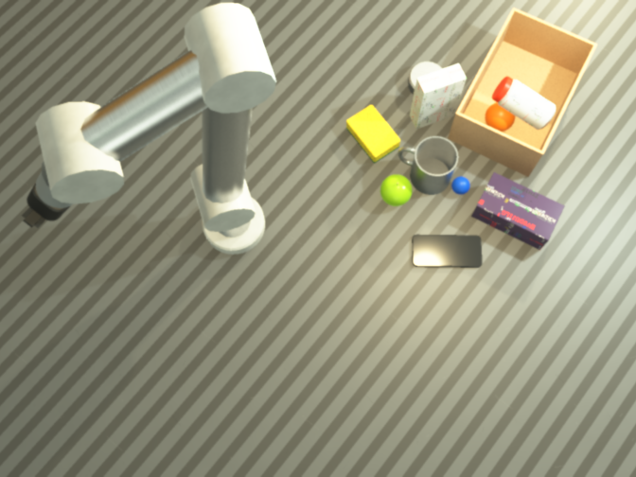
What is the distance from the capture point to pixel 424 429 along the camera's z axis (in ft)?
4.694

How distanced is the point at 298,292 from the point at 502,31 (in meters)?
0.727

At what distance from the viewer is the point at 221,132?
3.628ft

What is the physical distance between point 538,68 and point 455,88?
0.951 feet

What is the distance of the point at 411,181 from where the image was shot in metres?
1.597

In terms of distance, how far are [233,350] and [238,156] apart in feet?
1.556

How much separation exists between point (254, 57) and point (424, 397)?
0.809 m

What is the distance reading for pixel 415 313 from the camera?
1505 mm

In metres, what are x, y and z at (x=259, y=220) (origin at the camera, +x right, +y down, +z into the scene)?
(-0.124, -0.037, 1.542)

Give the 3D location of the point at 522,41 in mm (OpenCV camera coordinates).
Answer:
(479, -461, 1671)

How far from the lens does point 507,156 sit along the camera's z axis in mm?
1565

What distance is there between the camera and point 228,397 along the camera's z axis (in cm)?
146.0

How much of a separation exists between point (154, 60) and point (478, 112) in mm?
771

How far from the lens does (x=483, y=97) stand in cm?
165.9

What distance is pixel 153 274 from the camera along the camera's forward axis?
154.6cm

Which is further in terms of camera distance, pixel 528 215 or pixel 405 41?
pixel 405 41

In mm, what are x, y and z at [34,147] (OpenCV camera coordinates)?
(-644, -208, 1649)

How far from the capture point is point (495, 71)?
168.1 cm

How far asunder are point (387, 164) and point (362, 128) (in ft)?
0.320

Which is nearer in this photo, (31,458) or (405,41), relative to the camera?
(31,458)
